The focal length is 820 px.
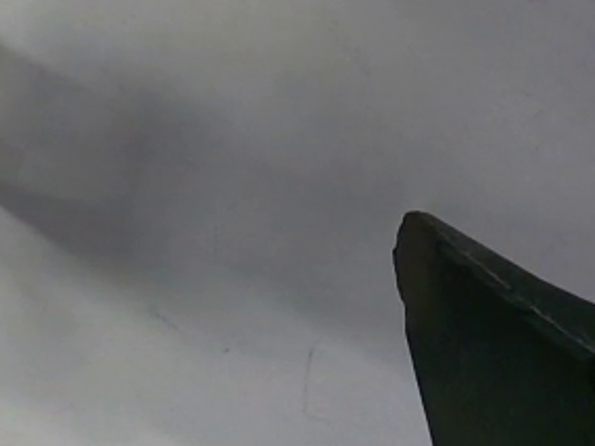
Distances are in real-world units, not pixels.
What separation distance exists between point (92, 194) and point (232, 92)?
0.04 meters

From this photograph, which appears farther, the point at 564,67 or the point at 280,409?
the point at 280,409

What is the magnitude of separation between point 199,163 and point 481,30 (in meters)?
0.06

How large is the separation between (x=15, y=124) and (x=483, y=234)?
0.09 metres

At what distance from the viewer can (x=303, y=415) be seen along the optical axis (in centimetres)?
18.9

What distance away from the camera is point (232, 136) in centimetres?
15.1

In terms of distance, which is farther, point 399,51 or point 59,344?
point 59,344

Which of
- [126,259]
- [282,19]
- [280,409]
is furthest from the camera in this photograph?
[280,409]

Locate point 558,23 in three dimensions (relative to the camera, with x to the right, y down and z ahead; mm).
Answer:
(43, -33, 139)

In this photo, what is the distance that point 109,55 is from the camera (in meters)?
0.14

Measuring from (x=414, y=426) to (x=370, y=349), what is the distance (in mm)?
23

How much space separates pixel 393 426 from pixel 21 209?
0.305 ft

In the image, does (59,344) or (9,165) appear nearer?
(9,165)

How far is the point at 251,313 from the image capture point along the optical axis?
173mm

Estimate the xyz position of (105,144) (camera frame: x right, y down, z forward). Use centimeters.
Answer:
(-3.6, -1.5, 15.2)

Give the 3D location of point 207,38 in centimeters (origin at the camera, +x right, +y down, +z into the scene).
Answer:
(-1.6, -3.2, 14.1)

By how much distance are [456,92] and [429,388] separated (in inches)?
1.97

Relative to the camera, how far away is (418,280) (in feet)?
0.46

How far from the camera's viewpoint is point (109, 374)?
0.18 m

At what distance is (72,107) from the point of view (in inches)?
5.83

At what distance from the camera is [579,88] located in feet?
0.48

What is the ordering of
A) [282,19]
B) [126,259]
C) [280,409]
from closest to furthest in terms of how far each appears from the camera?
[282,19]
[126,259]
[280,409]

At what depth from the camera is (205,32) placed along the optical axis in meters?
0.14
